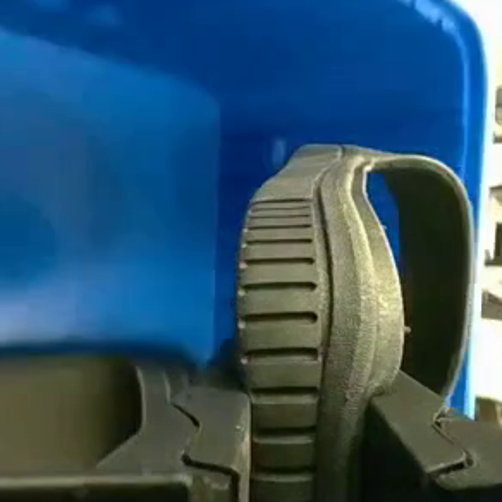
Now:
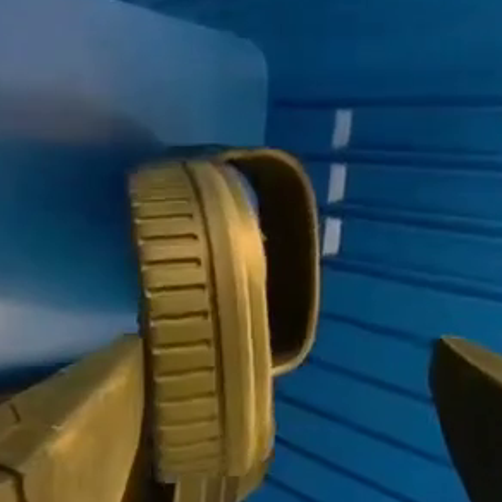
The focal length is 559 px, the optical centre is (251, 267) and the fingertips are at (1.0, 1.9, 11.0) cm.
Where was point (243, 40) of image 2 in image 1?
[193, 82]
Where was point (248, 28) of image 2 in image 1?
[192, 71]
